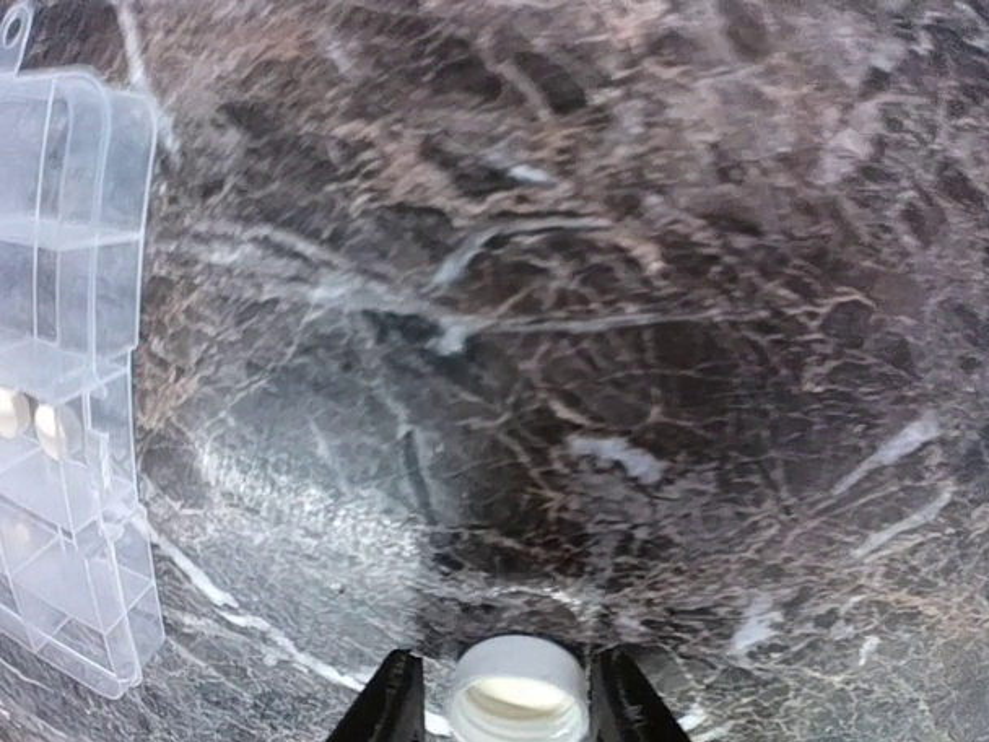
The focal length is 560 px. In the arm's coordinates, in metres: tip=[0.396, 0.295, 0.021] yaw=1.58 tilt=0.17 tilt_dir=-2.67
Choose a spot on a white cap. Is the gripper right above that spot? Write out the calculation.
White cap: at (518, 708)
Going straight down, the gripper lands at: (507, 674)
Gap right in the image ≈ 0.002 m
Gap up in the image ≈ -0.011 m
Image right, in the arm's axes = (cos(yaw), sin(yaw)) = (cos(1.58), sin(1.58)) = (-0.009, 1.000)
Image up, in the arm's axes = (-sin(yaw), cos(yaw)) = (-1.000, -0.009)
Move = gap right × image right + gap up × image up = 0.002 × (-0.009, 1.000) + (-0.011) × (-1.000, -0.009) = (0.011, 0.002) m
Target = tip + move = (0.396, 0.295) + (0.011, 0.002) = (0.407, 0.297) m
Length of the move = √(0.011² + 0.002²) = 0.011 m
Lined up (within 0.02 m)? 0.011 < 0.02, so yes
